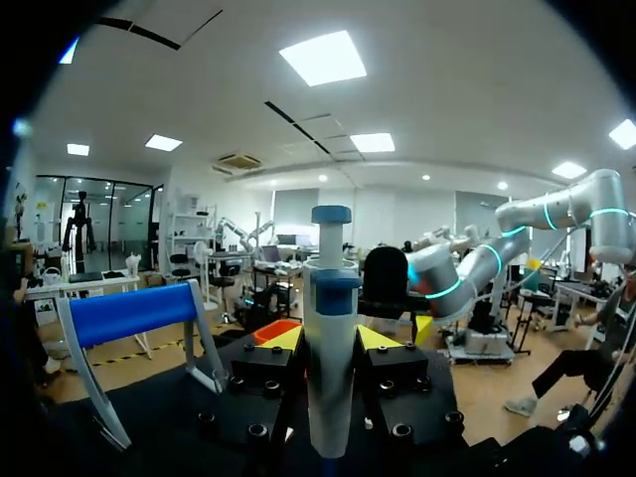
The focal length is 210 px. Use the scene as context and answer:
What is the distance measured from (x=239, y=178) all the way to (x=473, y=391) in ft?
19.04

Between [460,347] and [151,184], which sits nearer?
[460,347]

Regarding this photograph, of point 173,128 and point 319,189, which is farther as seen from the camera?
point 319,189

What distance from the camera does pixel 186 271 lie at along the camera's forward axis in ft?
8.77

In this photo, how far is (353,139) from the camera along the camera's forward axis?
111.36 inches

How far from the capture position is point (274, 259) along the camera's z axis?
245.0 centimetres

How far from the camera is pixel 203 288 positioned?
10.339ft

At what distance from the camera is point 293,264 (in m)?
2.49

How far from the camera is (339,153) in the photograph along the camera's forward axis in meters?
3.49

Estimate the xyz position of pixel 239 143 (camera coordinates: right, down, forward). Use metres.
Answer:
(-1.473, -1.758, 2.996)

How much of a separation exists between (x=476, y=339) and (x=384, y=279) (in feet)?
6.47

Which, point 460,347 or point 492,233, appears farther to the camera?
point 492,233

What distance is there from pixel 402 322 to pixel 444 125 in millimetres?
2678

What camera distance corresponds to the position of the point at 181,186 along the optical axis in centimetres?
382.6

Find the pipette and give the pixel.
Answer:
(330, 339)

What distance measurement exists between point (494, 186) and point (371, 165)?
287.3cm

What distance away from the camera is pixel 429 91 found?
147.3 centimetres

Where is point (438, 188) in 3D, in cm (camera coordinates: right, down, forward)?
(275.3, -150.4, 459.8)
